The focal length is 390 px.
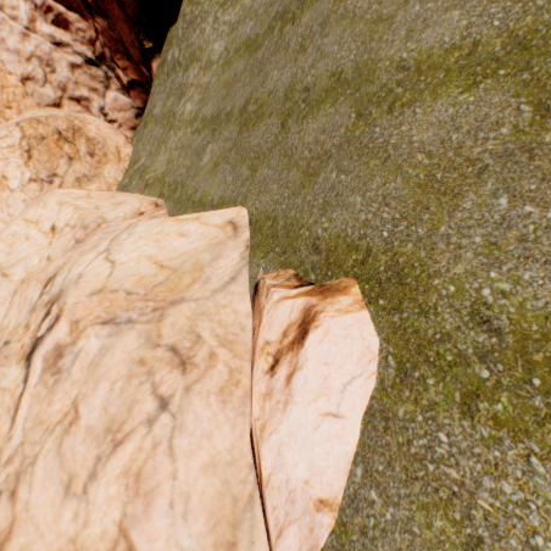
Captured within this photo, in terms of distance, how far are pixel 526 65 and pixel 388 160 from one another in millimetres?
1877

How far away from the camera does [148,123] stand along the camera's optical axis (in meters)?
23.7

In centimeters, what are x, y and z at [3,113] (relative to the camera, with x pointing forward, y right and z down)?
(5458, -3661, -2195)

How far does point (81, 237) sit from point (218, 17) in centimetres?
1274

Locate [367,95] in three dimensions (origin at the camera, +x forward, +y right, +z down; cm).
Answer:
(641, 158, -305)

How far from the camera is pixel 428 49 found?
559 cm

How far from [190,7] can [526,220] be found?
23.8m

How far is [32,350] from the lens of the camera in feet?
28.1

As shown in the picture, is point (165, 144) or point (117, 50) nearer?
point (165, 144)

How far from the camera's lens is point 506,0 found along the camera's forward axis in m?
4.76

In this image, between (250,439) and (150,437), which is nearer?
(250,439)

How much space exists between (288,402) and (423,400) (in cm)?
166

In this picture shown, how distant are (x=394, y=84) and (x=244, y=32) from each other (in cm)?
1275

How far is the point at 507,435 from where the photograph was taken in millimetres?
3063

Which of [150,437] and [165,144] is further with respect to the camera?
[165,144]

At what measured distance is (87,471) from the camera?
612 cm

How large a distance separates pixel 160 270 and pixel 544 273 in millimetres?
7134

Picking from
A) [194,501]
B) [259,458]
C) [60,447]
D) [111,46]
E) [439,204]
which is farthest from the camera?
[111,46]

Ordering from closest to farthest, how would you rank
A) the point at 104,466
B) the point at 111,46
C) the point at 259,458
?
the point at 259,458 → the point at 104,466 → the point at 111,46

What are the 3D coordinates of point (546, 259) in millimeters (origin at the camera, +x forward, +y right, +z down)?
(3313, 2420, -148)

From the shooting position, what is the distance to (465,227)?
4.02 metres

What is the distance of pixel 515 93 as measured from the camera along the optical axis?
13.6ft

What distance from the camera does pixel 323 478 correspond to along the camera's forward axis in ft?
13.5
